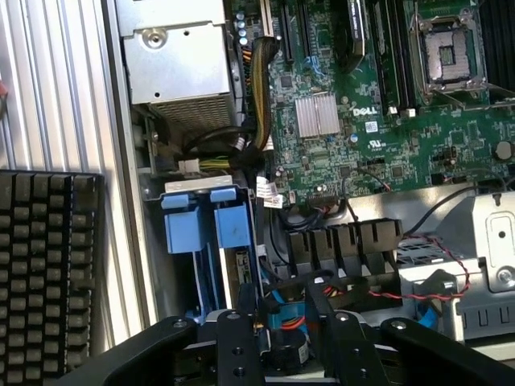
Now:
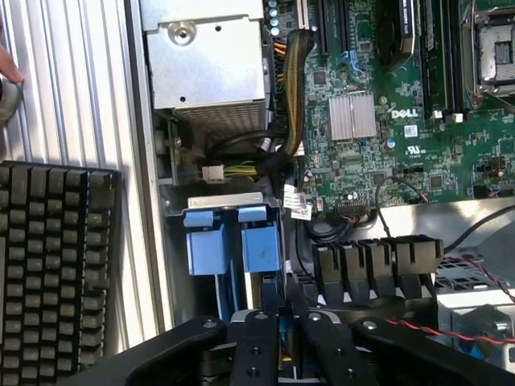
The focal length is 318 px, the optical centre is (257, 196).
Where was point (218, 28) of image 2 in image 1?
[186, 33]
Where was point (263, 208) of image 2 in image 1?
[233, 189]
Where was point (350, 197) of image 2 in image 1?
[319, 189]
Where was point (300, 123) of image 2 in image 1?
[267, 119]
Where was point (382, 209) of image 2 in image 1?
[350, 199]
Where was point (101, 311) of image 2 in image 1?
[87, 311]
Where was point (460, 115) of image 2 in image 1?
[413, 110]
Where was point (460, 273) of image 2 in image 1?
[423, 252]
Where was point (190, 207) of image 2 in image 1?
[167, 191]
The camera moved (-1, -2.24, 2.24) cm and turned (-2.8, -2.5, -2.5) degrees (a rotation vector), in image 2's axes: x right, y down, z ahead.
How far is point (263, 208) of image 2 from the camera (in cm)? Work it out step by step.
In image 1: (233, 189)
Lens distortion: small
With the camera's turn undone = (233, 189) rotated by (2.8, 2.5, 2.5) degrees = (248, 173)
Shift in y = 173 − 208 = -35 px
Pixels from centre = 173 − 196 = -23 px
Depth = (focal length × move down − pixels from centre × move ahead) ÷ shift = (318 × (-2.24) − (-23) × 2.24) ÷ (-35) = (-712.32 − (-51.52)) ÷ (-35) = -660.8 ÷ (-35) = 18.9 cm
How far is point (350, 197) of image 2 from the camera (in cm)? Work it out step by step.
In image 1: (319, 189)
Lens distortion: small
With the camera's turn undone = (319, 189) rotated by (2.8, 2.5, 2.5) degrees = (334, 176)
Shift in y = 176 − 197 = -21 px
Pixels from centre = 176 − 196 = -20 px
Depth = (focal length × move down − pixels from centre × move ahead) ÷ shift = (318 × (-2.24) − (-20) × 2.24) ÷ (-21) = (-712.32 − (-44.8)) ÷ (-21) = -667.52 ÷ (-21) = 31.8 cm
